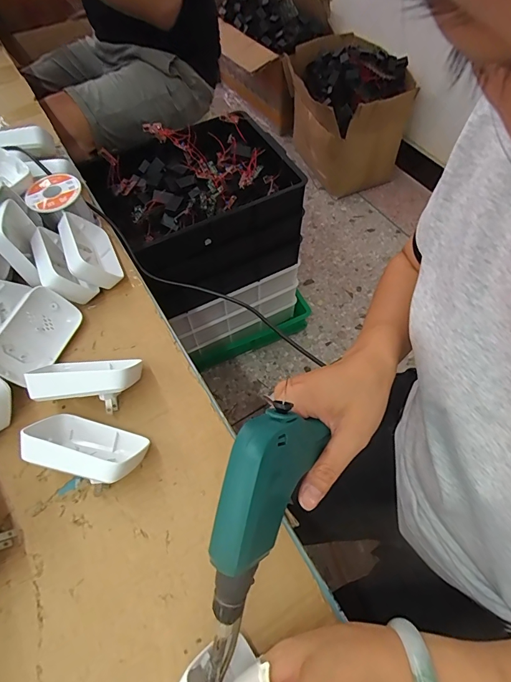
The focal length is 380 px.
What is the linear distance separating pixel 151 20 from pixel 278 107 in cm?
101.3

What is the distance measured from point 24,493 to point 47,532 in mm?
43

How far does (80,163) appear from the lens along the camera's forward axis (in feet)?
2.939

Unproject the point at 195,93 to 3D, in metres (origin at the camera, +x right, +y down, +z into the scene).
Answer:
(-0.167, -0.689, 1.065)

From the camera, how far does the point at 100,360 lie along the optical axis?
0.390m

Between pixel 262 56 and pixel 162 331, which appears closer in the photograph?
pixel 162 331

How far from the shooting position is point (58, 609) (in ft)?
0.970

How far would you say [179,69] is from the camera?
0.990 metres

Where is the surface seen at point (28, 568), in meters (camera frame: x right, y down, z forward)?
(-0.184, 0.185, 0.311)

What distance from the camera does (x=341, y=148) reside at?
141.9 cm

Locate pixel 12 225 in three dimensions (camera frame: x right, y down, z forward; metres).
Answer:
(-0.264, -0.125, 0.416)

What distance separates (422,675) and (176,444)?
236mm

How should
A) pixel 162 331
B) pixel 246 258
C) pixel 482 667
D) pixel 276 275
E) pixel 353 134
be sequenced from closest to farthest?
1. pixel 482 667
2. pixel 162 331
3. pixel 246 258
4. pixel 276 275
5. pixel 353 134

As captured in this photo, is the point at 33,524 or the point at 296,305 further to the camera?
the point at 296,305

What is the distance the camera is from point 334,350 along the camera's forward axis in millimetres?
1240

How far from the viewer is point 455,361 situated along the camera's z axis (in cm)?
25.9

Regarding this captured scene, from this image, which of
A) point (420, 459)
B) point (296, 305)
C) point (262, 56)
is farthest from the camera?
point (262, 56)

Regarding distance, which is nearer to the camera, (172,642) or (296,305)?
(172,642)

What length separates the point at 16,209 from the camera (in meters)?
0.409

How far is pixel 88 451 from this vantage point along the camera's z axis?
1.149ft

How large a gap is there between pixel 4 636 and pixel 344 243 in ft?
4.705

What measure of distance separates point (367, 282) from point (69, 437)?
1.207 meters

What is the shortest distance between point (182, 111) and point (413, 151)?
103.4 cm
